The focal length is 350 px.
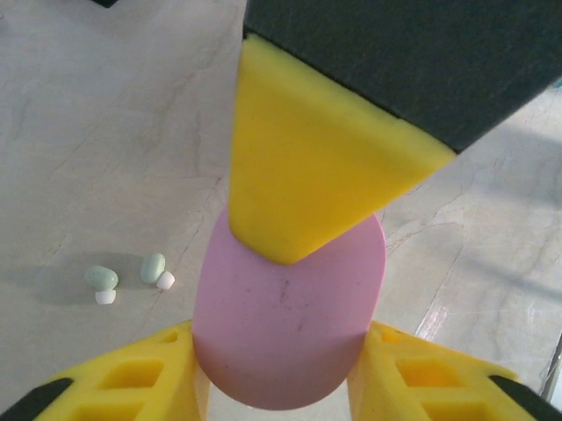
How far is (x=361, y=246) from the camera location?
7.2 centimetres

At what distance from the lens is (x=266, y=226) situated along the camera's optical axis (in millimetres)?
67

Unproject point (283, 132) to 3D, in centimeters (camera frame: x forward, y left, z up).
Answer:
(5.1, -0.1, 1.2)

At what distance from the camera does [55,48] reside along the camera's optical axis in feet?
1.010

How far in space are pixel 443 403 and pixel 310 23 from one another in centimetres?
5.9

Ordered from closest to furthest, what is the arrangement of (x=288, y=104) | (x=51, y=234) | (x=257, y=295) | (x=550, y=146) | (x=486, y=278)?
(x=288, y=104) < (x=257, y=295) < (x=51, y=234) < (x=486, y=278) < (x=550, y=146)

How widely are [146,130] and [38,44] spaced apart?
13.8cm

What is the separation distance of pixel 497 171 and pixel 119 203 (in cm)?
32.1

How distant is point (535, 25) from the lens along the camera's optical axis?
0.122 feet

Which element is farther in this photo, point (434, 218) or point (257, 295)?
point (434, 218)

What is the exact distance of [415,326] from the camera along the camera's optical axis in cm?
24.6

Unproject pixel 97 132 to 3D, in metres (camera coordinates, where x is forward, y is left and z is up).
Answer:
(0.280, 0.146, 0.065)

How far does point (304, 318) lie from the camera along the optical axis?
0.074 m

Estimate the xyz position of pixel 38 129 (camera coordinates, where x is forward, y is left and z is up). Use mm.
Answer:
(275, 192, 66)

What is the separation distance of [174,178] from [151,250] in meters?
0.060

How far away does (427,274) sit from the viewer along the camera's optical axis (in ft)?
0.860

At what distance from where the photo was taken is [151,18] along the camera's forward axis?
13.16 inches

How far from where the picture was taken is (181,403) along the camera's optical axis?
62 mm

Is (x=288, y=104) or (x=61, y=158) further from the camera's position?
(x=61, y=158)

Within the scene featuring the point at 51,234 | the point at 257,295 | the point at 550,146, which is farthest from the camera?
the point at 550,146

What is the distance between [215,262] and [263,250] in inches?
0.45

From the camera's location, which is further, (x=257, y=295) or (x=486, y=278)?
(x=486, y=278)
